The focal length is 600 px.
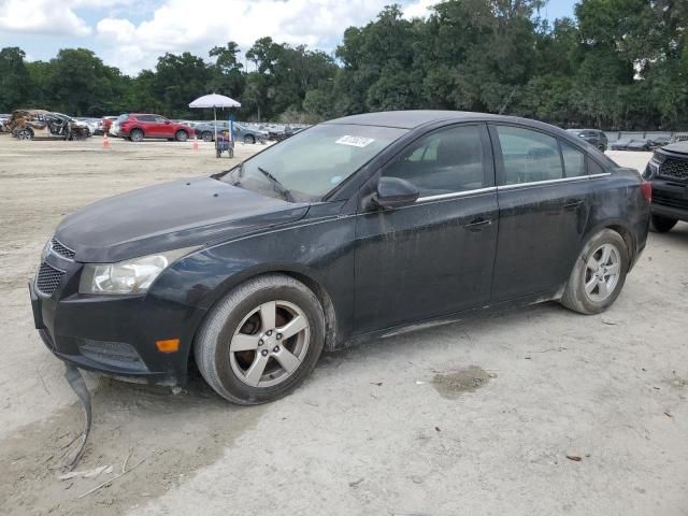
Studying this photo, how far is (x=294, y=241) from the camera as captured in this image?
323 cm

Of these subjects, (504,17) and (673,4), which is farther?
(504,17)

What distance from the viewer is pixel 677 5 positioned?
184 feet

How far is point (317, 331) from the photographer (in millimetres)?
3383

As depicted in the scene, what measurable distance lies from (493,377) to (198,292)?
1876mm

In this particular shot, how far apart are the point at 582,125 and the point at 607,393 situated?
67.9 m

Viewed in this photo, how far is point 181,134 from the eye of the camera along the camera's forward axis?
1379 inches

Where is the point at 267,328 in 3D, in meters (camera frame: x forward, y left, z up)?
(3.20, 0.41, -0.38)

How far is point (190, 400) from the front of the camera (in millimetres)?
3336

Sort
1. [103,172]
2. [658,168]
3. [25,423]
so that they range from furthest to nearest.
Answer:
1. [103,172]
2. [658,168]
3. [25,423]

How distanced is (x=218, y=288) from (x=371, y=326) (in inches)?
40.6

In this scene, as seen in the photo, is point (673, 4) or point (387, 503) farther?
point (673, 4)

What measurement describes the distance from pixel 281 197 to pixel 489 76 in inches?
2784

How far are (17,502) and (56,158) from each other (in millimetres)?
19251

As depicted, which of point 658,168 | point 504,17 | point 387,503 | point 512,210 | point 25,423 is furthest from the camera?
point 504,17

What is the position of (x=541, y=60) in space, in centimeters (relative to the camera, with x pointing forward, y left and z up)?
(7156, -2360, 2360)

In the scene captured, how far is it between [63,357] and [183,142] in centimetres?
3391

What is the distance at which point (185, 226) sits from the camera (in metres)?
3.14

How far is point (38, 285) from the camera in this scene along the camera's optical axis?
3252mm

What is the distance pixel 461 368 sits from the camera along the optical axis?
149 inches

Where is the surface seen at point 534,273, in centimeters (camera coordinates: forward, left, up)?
(427, -136, -11)

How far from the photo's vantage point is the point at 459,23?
238ft

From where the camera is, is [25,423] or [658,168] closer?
[25,423]
